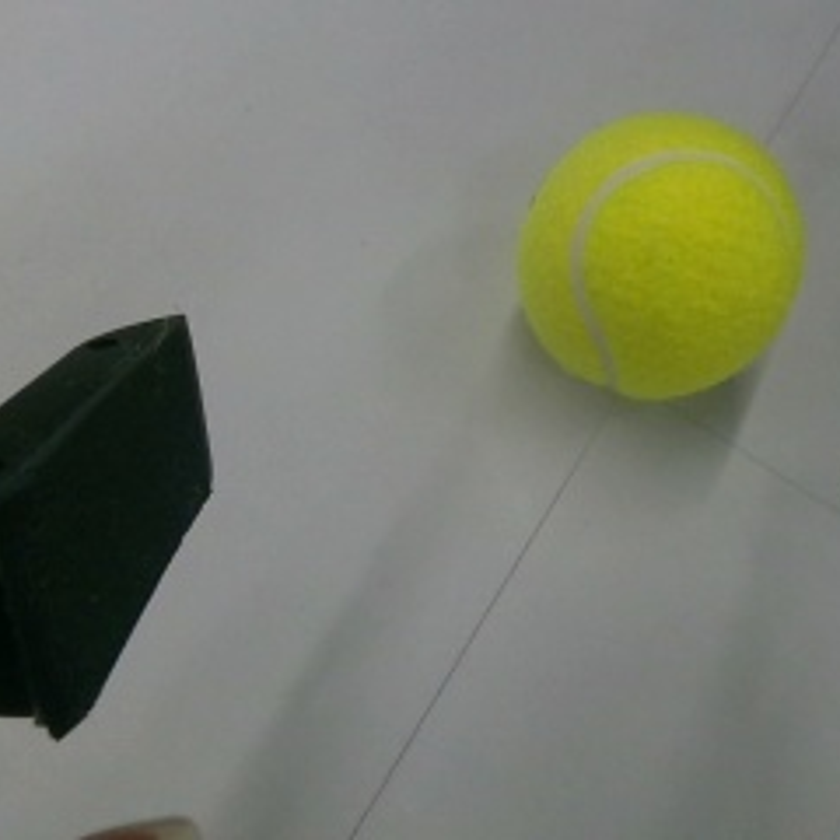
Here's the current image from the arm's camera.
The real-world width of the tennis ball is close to 6.1 cm.
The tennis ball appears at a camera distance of 15.3 cm.
